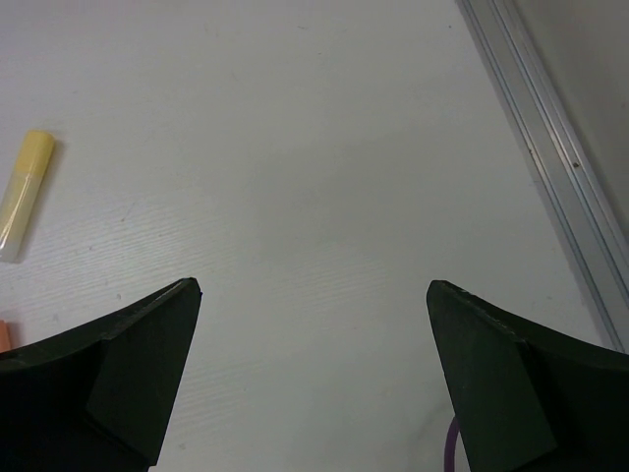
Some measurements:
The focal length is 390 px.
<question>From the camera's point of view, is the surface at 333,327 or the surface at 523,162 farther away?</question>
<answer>surface at 523,162</answer>
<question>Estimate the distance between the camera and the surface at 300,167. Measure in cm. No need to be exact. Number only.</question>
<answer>36</answer>
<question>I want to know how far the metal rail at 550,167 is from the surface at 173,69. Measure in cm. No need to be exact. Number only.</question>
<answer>39</answer>
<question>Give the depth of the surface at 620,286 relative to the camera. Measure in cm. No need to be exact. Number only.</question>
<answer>36</answer>
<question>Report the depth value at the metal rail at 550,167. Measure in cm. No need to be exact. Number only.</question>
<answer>39</answer>
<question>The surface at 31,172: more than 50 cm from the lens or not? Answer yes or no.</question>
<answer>No</answer>
